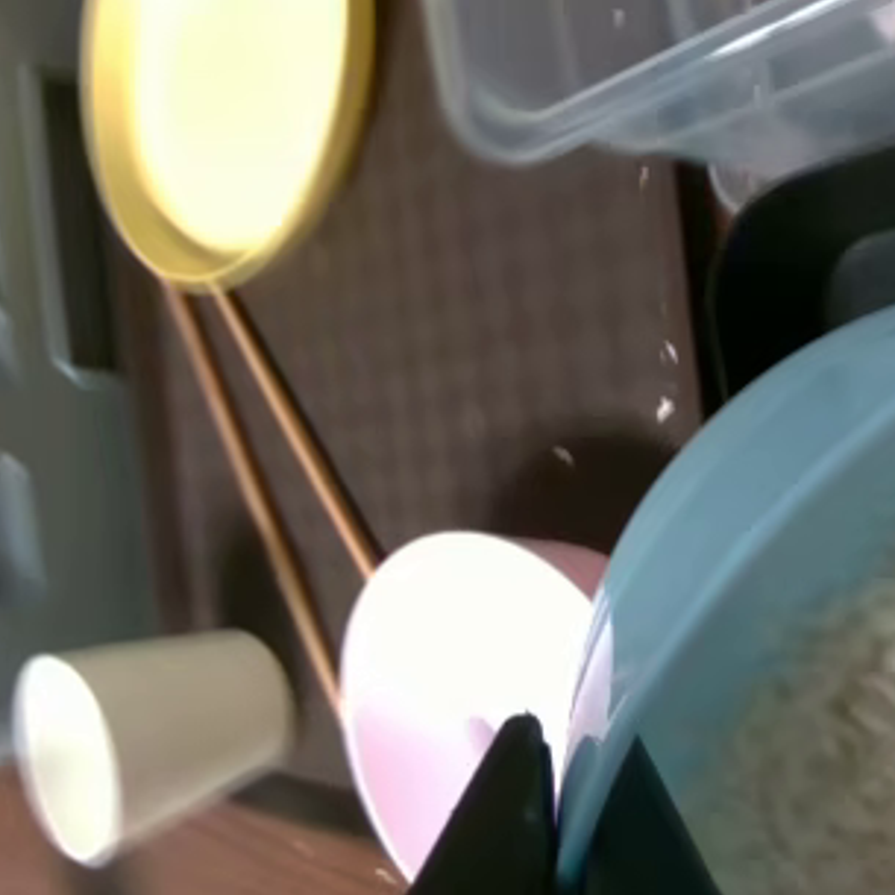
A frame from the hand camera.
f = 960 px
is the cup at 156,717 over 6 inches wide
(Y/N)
N
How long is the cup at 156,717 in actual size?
4.2 inches
